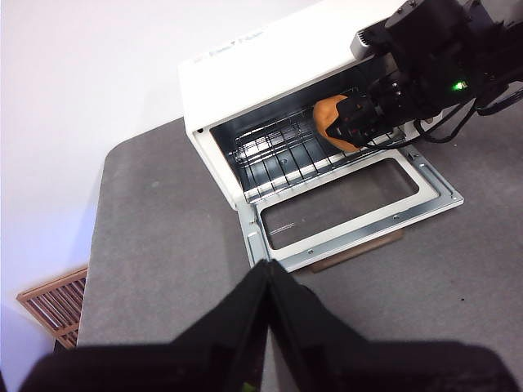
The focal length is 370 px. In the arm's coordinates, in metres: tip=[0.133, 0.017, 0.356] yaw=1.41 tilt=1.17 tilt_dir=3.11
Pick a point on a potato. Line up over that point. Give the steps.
Potato: at (328, 121)
Going straight down, the gripper lands: below the image
Error right in the image: about 0.027 m
Error up in the image: about 0.382 m
Image right, in the arm's axes = (cos(yaw), sin(yaw)) = (cos(1.41), sin(1.41)) = (0.160, 0.987)
Image up, in the arm's axes = (-sin(yaw), cos(yaw)) = (-0.987, 0.160)
Move = error right * image right + error up * image up = 0.027 * (0.160, 0.987) + 0.382 * (-0.987, 0.160) = (-0.373, 0.088) m
Target = tip + move = (0.133, 0.017) + (-0.373, 0.088) = (-0.240, 0.105) m
Distance to move = sqrt((-0.373)^2 + 0.088^2) = 0.383 m
Lined up to begin with (within 0.02 m)? 0.383 >= 0.02, so no
